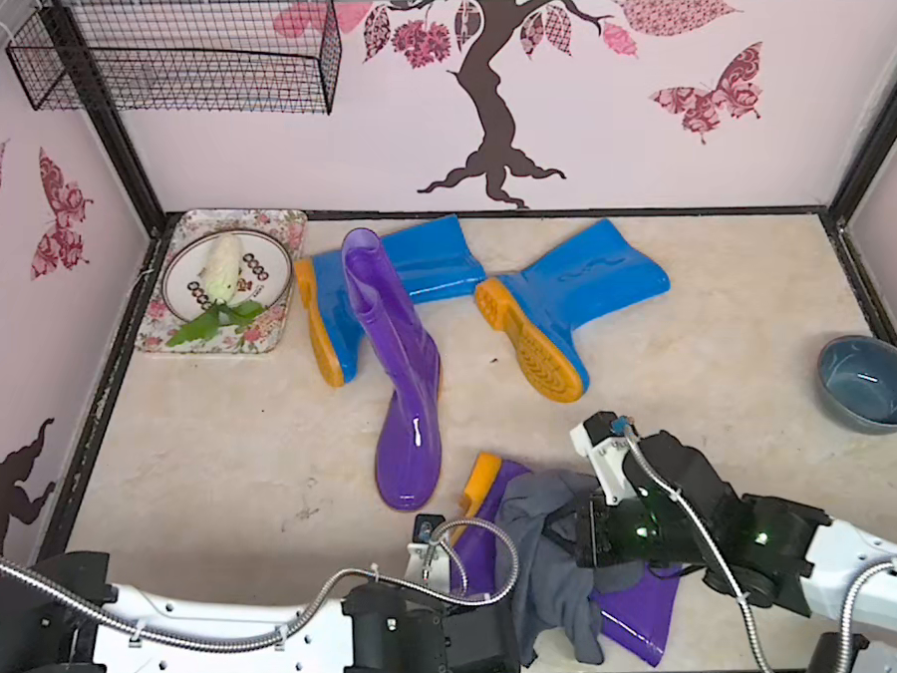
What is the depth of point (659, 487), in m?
0.594
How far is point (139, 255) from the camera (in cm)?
123.7
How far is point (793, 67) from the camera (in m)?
1.101
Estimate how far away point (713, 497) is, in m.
0.612
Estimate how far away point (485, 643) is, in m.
0.581
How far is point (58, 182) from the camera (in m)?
0.989
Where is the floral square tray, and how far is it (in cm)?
(222, 282), 108.3 cm
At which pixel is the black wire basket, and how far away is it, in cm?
(194, 24), 94.8 cm
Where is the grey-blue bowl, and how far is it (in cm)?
(866, 385), 100.5 cm
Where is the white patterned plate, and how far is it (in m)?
(266, 271), 1.139 m
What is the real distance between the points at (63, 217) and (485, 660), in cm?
81.6
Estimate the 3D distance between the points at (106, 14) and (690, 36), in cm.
79.4
